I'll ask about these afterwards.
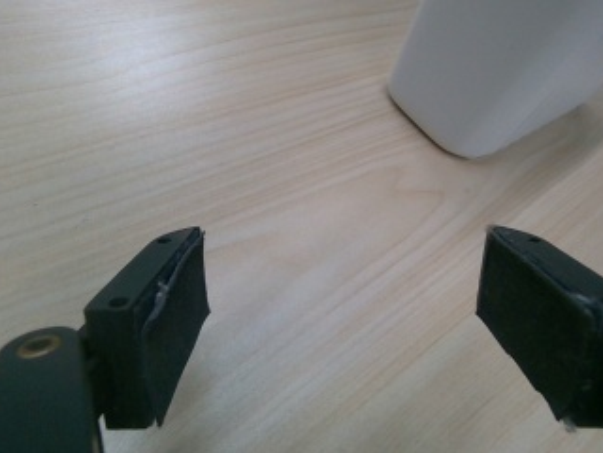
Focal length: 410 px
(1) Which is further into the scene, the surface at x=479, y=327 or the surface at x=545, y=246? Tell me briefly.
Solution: The surface at x=479, y=327 is further away.
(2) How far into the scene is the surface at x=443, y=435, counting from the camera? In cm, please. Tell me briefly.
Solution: Maybe 13.4 centimetres.
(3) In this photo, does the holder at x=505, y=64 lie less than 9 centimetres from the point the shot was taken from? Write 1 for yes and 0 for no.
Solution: 0
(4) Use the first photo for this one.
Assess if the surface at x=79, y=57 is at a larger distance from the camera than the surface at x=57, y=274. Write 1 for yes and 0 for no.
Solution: 1
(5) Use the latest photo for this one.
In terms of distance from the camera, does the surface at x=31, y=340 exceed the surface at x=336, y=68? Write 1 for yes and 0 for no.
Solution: 0
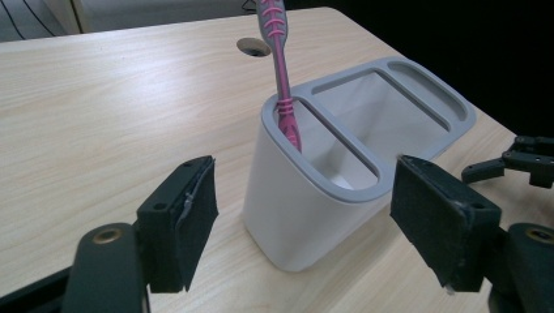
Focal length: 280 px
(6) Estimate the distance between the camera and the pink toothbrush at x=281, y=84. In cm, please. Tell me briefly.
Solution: Roughly 14.9 centimetres.
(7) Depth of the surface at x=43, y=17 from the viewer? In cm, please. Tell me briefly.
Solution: Close to 118.1 centimetres.
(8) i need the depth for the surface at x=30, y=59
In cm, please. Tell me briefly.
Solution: 28.4 centimetres, roughly.
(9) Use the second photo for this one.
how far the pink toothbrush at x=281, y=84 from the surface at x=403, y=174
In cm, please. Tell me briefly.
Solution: About 8.2 centimetres, straight-line.
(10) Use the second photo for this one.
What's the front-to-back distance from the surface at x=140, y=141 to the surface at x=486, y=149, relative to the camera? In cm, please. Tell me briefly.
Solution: The surface at x=486, y=149 is 11.5 centimetres farther back.
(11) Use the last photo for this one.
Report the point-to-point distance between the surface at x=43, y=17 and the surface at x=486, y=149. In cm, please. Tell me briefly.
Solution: I'd say 160.0 centimetres.
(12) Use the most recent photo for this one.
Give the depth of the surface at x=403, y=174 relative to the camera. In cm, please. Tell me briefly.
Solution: Looks like 9.3 centimetres.
